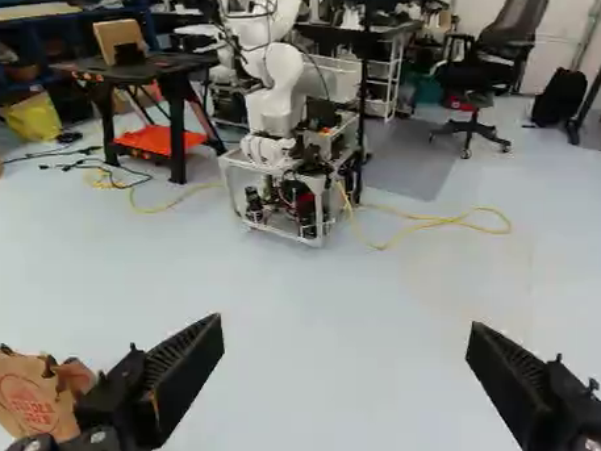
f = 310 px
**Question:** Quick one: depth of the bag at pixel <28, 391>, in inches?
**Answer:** 32.0 in

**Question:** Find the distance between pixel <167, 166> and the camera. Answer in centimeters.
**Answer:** 237.0 cm

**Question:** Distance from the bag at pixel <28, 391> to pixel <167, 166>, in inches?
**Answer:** 69.7 in

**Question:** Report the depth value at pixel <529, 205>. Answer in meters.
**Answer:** 1.733 m

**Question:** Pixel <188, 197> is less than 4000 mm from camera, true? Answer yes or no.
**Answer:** yes

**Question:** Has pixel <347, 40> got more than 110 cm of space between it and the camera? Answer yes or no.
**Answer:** yes

